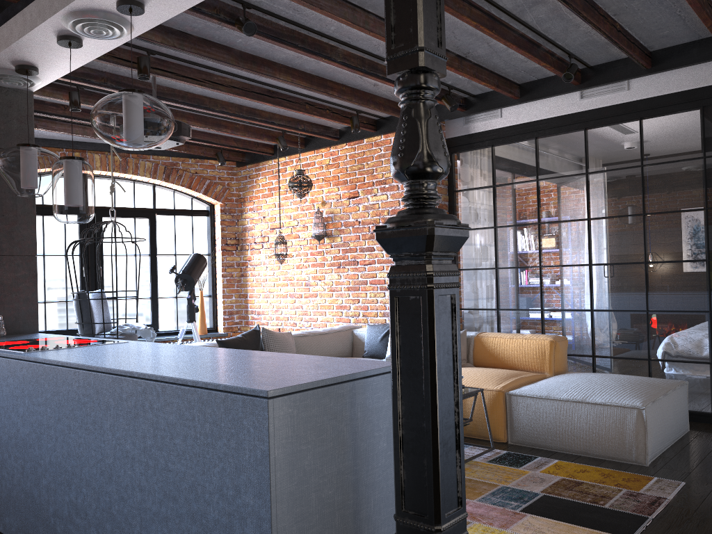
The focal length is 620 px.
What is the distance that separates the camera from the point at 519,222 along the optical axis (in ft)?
17.9

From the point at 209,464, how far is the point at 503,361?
3538 millimetres

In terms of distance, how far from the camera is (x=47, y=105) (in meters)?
5.27

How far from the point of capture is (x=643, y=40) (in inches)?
169

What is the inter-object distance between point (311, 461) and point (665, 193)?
13.2ft

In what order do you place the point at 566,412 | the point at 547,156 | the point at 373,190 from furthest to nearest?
the point at 373,190, the point at 547,156, the point at 566,412

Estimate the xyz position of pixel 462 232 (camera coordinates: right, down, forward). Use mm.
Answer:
(293, -105, 1691)

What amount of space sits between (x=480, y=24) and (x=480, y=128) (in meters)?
2.07

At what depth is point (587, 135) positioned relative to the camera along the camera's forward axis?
16.6ft

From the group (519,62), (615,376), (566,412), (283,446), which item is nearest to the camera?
(283,446)

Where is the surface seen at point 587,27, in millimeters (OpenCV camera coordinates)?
(1511, -1592, 4031)

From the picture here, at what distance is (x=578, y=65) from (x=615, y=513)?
335cm

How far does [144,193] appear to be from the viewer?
141 feet

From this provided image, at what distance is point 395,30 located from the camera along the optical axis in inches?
67.0

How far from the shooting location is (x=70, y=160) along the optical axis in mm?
3109

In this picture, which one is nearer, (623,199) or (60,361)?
(60,361)

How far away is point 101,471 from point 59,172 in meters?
1.61

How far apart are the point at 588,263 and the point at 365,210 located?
2.30 metres

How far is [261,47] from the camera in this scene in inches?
166

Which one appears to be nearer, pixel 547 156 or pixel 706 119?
pixel 706 119

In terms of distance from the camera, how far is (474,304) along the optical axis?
577 centimetres

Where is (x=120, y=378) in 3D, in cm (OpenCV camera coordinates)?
(-80, 37, 210)

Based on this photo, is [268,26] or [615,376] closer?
[268,26]
